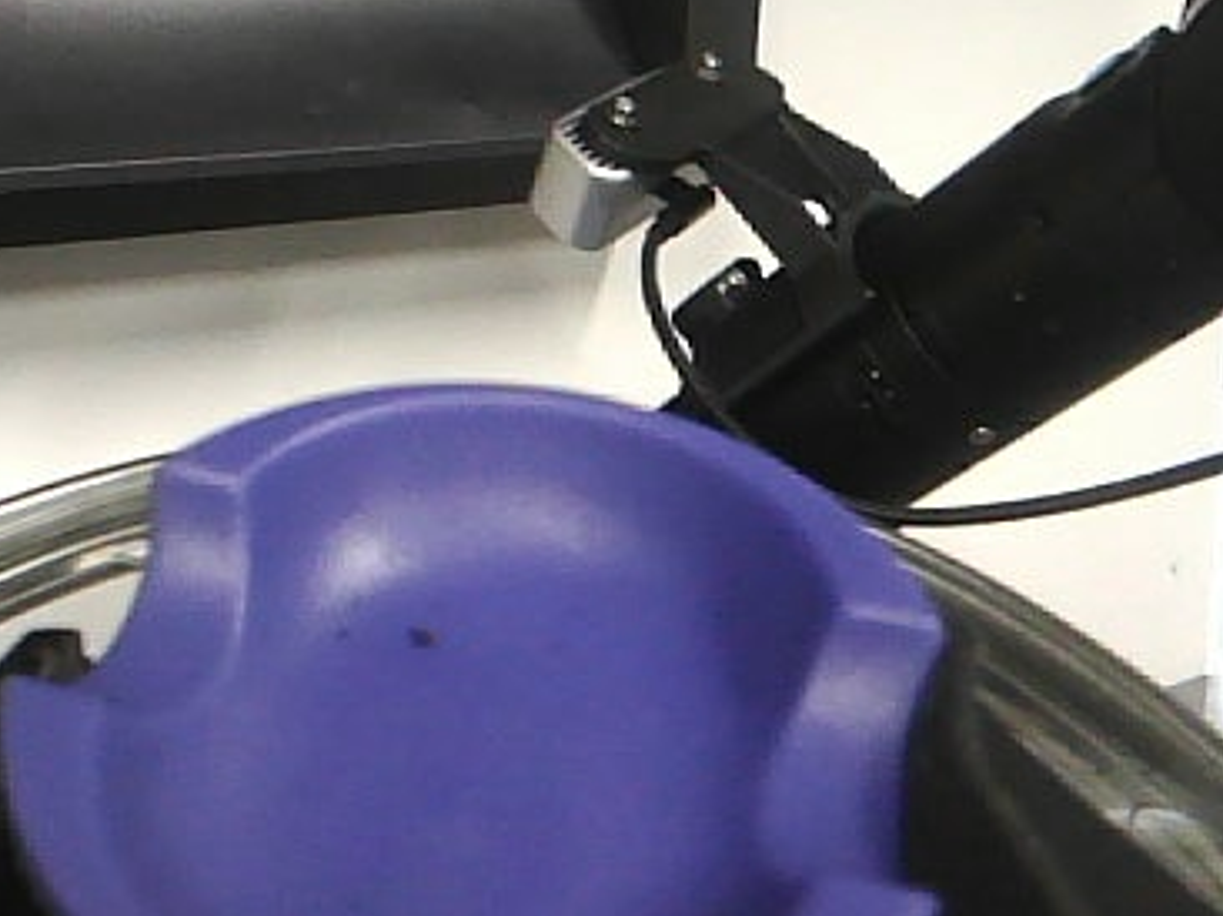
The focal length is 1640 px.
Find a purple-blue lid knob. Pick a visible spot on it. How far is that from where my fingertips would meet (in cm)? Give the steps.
Where the fingertips would meet: at (477, 756), depth ≈ 11.6 cm
Purple-blue lid knob: at (469, 787), depth ≈ 10.2 cm
Ahead = object depth − fingertip depth = 10.2 − 11.6 = -1.4 cm
Right of the fingertips ≈ 0.0 cm
Down from the fingertips ≈ -0.2 cm
Distance = √(ahead² + right² + down²) = √((-1.4)² + 0.0² + (-0.2)²) = 1.4 cm
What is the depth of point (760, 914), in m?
0.091
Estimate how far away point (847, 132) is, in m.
0.690
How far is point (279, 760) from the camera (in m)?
0.102
